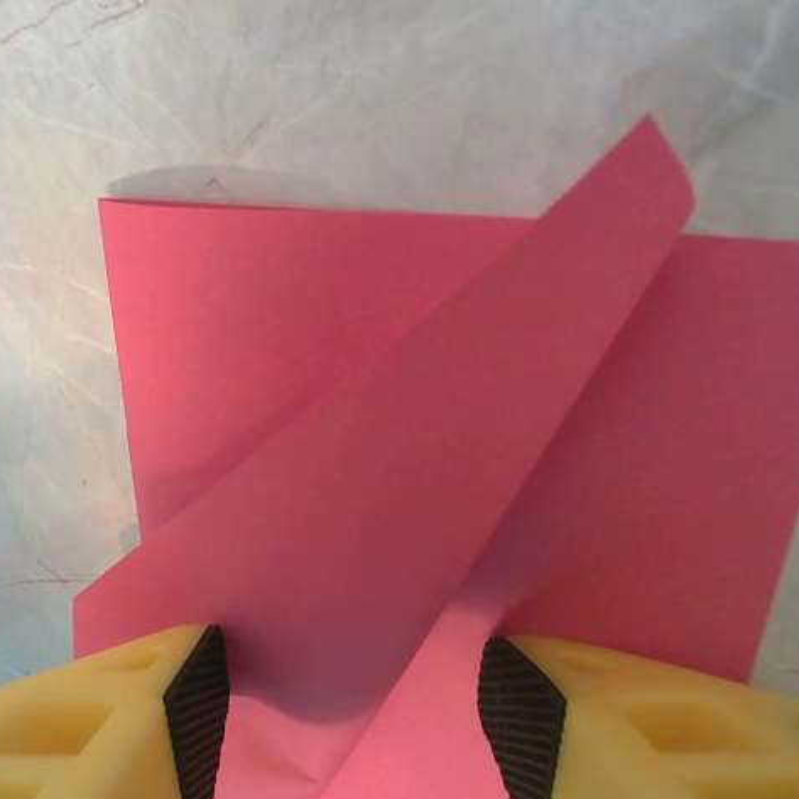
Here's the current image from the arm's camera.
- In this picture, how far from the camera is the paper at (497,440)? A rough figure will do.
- 8 centimetres
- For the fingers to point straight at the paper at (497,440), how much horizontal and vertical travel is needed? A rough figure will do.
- 1 centimetre right and 4 centimetres up
